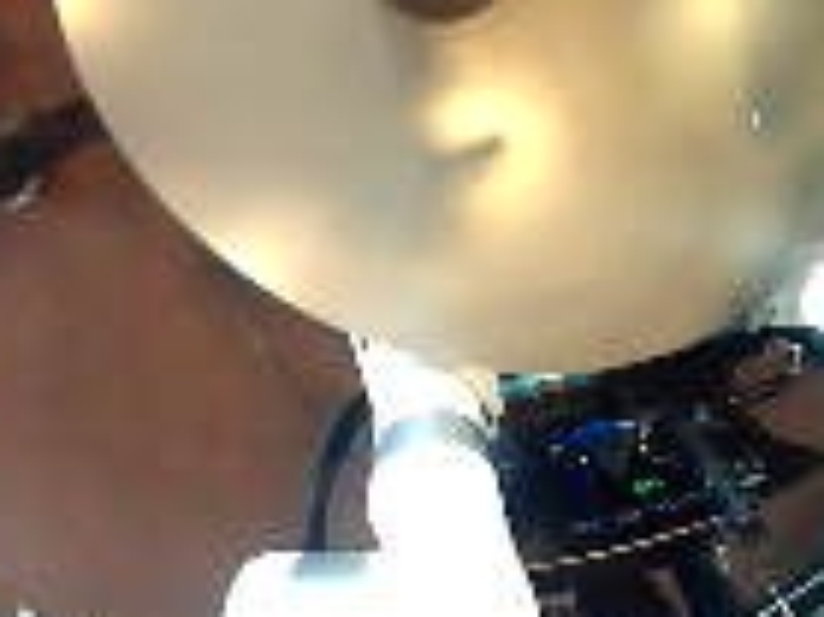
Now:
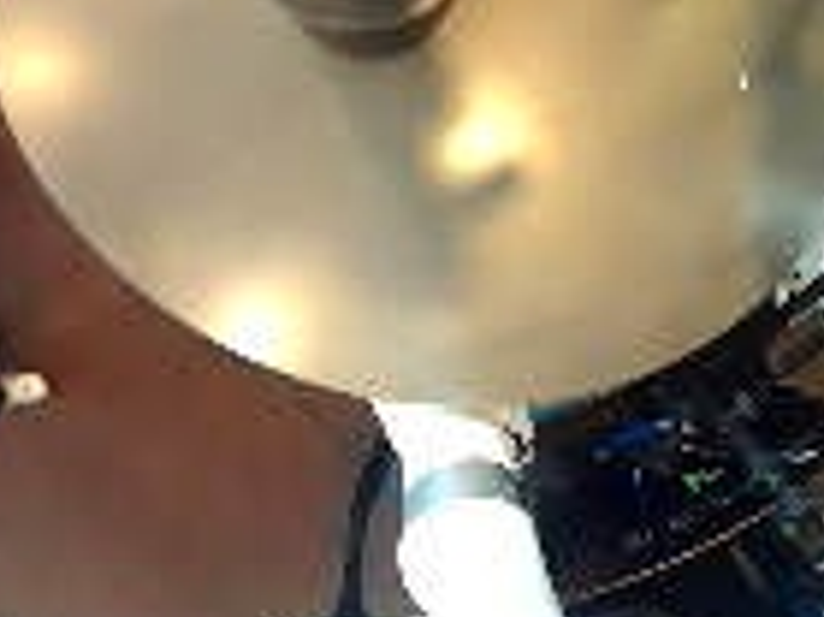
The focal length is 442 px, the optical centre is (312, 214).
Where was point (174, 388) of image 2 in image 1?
[148, 326]
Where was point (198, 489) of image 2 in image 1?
[153, 430]
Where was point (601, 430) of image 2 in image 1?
[558, 424]
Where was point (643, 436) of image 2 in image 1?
[599, 431]
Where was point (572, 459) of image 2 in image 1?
[527, 447]
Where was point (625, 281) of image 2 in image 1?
[613, 275]
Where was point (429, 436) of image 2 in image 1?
[411, 383]
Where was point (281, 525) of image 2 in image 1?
[228, 478]
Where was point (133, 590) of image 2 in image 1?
[71, 521]
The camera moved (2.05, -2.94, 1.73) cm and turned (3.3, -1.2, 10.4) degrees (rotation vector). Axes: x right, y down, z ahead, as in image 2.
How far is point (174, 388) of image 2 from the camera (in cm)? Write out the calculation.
Match in image 1: (148, 326)
Lens distortion: too large to triangulate
Depth by eye ~ 129.4 cm
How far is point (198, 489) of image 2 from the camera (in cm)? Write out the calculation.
Match in image 1: (153, 430)
Lens distortion: too large to triangulate
Depth by eye ~ 135.3 cm
